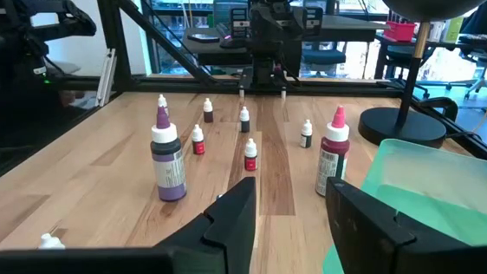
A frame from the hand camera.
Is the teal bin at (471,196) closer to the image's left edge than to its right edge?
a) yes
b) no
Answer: b
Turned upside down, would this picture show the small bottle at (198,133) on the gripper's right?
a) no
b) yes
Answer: b
